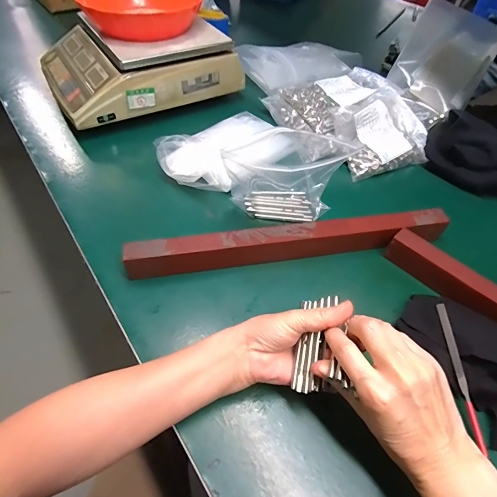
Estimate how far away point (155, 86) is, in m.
0.604
